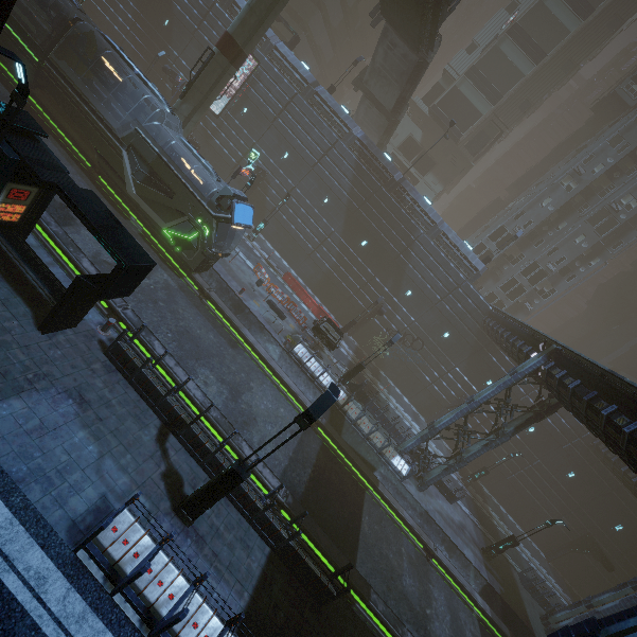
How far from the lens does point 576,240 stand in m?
41.6

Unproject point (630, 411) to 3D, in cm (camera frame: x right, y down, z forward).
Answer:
(1143, 342, 1278)

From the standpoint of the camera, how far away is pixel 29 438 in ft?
25.9

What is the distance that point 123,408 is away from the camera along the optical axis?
1026cm

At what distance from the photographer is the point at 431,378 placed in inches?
1358

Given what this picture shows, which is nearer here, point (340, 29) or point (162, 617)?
point (162, 617)

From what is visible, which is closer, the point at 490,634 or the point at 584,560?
the point at 490,634

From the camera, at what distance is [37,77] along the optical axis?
18.9m

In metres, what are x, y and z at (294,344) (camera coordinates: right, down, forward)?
(-1.64, 1.75, 22.49)

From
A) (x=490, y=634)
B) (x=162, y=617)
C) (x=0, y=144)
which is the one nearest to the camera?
(x=162, y=617)

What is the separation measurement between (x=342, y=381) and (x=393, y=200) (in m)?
18.5

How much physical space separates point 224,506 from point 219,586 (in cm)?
210

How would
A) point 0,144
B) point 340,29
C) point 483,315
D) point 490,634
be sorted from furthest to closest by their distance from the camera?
point 340,29 > point 483,315 > point 490,634 > point 0,144

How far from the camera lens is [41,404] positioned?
858cm

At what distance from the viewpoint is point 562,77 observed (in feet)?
142

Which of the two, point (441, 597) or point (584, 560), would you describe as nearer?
point (441, 597)

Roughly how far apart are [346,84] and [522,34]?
1284 inches

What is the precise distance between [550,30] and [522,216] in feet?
71.9

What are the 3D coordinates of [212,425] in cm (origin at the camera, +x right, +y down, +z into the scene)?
(-429, 432, 1364)

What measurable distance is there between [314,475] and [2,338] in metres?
13.7

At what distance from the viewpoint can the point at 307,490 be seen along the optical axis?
16.0 meters

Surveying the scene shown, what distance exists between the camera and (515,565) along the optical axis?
1065 inches

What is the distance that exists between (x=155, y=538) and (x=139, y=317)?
879cm
